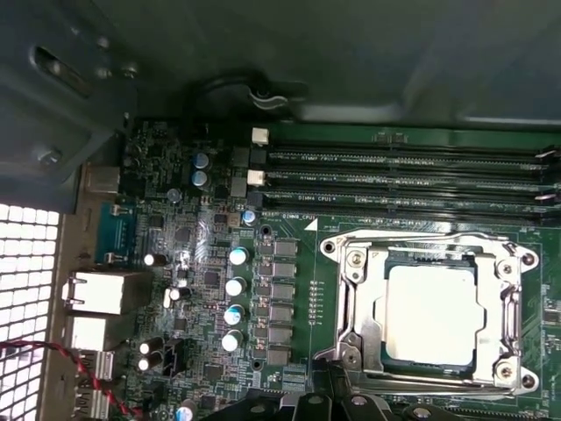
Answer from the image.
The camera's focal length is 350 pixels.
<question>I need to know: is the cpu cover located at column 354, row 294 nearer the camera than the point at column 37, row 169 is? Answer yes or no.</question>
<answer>No.</answer>
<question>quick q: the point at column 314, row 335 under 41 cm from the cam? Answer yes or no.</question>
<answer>Yes.</answer>
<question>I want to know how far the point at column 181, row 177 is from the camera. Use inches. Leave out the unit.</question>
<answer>7.2</answer>
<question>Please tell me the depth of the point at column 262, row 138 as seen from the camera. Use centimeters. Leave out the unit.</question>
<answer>16.2</answer>
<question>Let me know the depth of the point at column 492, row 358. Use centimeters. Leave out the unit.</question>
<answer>15.5</answer>
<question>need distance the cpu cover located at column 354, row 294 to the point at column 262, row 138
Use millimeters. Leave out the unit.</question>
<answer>85</answer>
